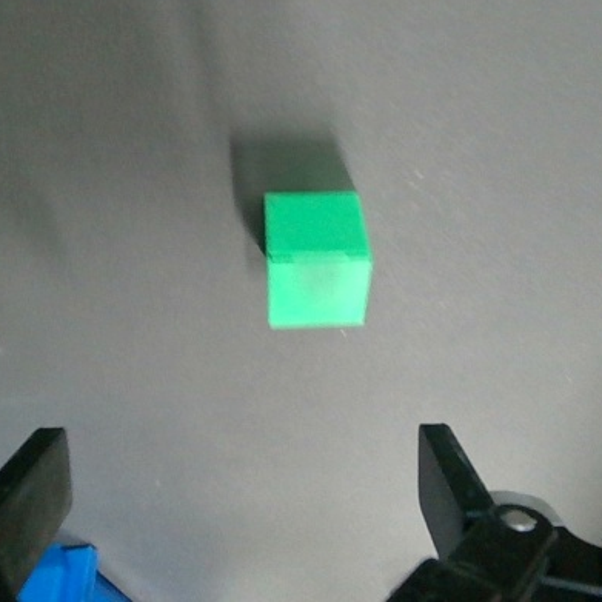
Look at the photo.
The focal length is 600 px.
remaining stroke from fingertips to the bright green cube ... 0.040 meters
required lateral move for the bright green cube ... Right
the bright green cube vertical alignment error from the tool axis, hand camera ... Up by 0.056 meters
